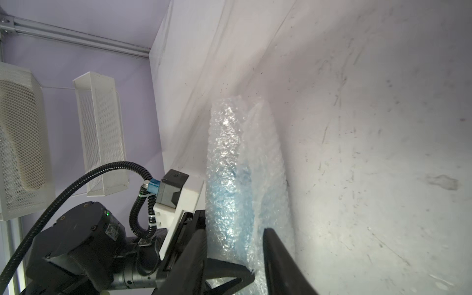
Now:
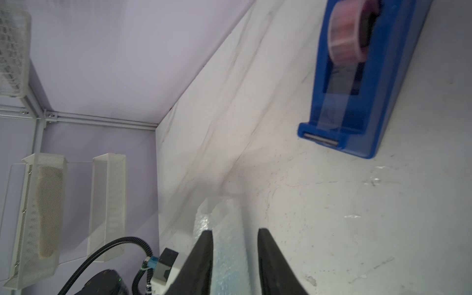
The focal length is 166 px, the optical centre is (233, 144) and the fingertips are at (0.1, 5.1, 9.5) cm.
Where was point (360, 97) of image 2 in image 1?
out of view
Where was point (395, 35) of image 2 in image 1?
out of view
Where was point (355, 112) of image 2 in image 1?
out of view
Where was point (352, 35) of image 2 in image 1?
out of view
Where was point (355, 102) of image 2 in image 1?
out of view
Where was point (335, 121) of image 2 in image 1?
out of view
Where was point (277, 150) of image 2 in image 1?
out of view
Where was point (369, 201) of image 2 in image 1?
out of view
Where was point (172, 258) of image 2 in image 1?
[181, 179]
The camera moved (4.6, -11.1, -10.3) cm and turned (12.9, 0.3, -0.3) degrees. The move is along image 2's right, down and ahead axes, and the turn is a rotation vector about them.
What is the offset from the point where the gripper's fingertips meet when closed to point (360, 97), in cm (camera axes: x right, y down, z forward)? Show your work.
Same point in image 1: out of view, so can't triangulate
Estimated depth ≈ 13.7 cm
Right of the camera ≈ 10.6 cm
Down from the camera ≈ -3.6 cm
From the fingertips = (right, down, depth) − fingertips = (10.6, -3.6, 13.7) − (0.1, 5.1, 9.5) = (10.5, -8.7, 4.2) cm
Is that point where the fingertips would close? no
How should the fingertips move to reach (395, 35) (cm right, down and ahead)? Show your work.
Same point in image 1: out of view, so can't triangulate
Estimated depth ≈ 11.8 cm
Right of the camera ≈ 11.6 cm
Down from the camera ≈ -7.3 cm
From the fingertips = (right, down, depth) − fingertips = (11.6, -7.3, 11.8) − (0.1, 5.1, 9.5) = (11.5, -12.4, 2.3) cm
Is that point where the fingertips would close? no
